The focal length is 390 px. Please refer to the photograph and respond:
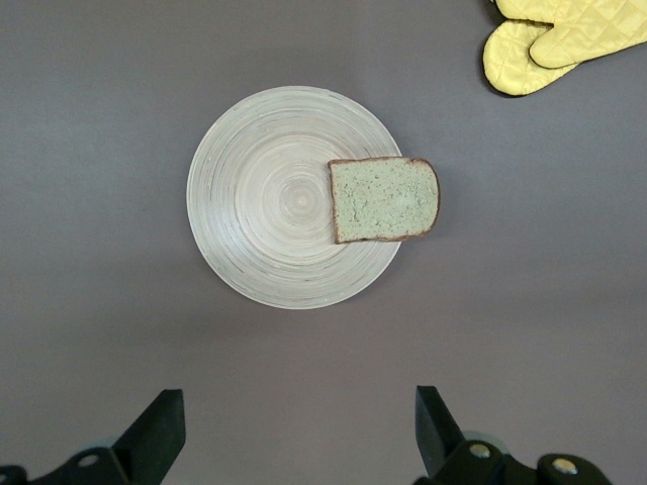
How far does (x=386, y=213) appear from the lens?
519mm

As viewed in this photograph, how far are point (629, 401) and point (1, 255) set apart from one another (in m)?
0.984

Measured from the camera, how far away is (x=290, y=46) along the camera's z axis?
536 millimetres

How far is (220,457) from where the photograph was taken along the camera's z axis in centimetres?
62.6

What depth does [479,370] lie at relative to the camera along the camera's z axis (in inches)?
23.73

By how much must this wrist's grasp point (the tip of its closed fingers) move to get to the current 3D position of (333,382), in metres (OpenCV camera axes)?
(0.020, 0.148, 0.443)

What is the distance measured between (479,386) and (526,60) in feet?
1.563

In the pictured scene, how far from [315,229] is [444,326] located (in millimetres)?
244

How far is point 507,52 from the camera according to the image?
20.37 inches

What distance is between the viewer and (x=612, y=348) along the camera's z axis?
1.957 ft

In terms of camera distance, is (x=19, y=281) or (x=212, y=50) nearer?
(x=212, y=50)

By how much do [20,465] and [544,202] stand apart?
2.983ft

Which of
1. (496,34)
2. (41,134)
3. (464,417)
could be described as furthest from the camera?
(464,417)

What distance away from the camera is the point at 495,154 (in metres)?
0.554

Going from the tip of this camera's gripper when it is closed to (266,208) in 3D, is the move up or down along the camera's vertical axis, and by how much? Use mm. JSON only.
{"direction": "up", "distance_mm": 117}

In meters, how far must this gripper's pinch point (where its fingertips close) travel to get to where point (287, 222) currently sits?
0.414

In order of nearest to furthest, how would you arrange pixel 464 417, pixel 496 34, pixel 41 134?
pixel 496 34
pixel 41 134
pixel 464 417

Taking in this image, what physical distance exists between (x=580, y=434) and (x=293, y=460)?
46.0 centimetres

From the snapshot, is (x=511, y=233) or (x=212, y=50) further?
(x=511, y=233)

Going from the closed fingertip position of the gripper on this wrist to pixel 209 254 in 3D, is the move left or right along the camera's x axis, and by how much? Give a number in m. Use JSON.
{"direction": "left", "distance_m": 0.153}

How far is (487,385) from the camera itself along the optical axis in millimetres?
606

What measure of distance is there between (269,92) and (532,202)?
15.77 inches

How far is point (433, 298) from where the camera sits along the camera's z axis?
0.588m

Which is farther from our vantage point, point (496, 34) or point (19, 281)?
point (19, 281)

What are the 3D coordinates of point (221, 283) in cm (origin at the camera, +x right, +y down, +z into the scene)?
(-15.7, 5.5, 58.8)

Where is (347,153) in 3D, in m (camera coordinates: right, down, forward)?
(0.028, -0.129, 0.539)

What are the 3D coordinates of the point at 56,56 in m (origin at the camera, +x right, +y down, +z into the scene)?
(-0.371, -0.262, 0.533)
